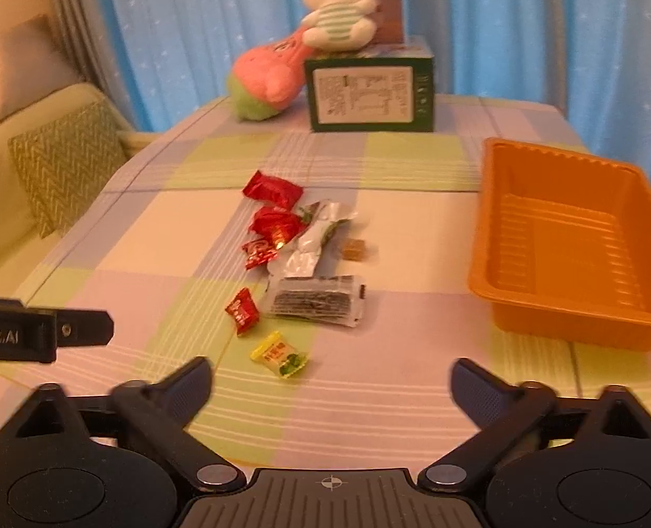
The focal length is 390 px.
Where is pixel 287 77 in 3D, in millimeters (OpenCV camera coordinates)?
(-66, -325, 624)

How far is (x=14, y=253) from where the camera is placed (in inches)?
42.16

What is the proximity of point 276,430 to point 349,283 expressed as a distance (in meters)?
0.137

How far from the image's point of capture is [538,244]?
1.220 feet

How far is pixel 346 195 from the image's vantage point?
473 millimetres

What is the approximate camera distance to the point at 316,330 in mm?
325

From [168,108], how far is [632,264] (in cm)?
148.4

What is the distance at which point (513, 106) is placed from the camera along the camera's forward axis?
0.677 meters

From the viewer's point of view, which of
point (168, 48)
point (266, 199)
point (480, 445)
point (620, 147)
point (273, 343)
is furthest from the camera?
point (168, 48)

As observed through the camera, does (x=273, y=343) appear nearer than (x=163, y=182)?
Yes

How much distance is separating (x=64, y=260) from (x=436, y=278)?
0.464 metres

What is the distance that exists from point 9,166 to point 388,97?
1.242 m

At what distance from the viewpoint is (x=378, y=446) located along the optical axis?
242 millimetres

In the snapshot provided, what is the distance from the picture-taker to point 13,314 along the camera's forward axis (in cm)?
11.7

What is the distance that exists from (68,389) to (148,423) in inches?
12.44

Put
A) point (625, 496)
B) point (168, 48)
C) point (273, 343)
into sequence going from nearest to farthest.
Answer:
point (625, 496) → point (273, 343) → point (168, 48)

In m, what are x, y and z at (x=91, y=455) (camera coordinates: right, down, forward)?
(-0.042, 0.034, 0.055)

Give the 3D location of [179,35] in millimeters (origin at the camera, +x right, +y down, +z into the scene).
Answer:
(-488, -760, 1075)

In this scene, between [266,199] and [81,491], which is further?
[266,199]

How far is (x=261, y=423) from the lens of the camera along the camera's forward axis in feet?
0.867

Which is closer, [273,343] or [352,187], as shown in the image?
[273,343]

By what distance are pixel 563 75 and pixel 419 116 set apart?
36.9 centimetres

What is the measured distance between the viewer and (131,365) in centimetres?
31.3
